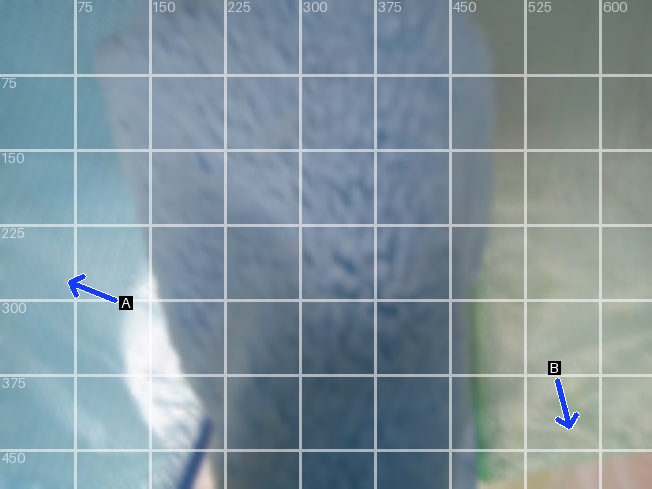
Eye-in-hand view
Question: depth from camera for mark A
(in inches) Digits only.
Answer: 8.9

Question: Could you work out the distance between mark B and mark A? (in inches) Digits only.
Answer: 11.8

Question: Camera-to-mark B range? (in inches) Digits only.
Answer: 9.4

